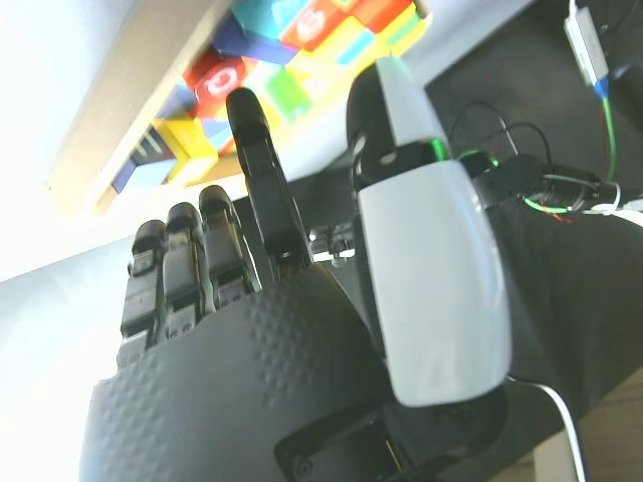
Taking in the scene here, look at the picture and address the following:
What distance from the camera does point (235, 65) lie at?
0.490 feet

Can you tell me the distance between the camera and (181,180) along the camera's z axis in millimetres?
213

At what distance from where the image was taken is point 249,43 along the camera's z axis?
0.148m

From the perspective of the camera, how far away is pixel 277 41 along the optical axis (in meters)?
0.162
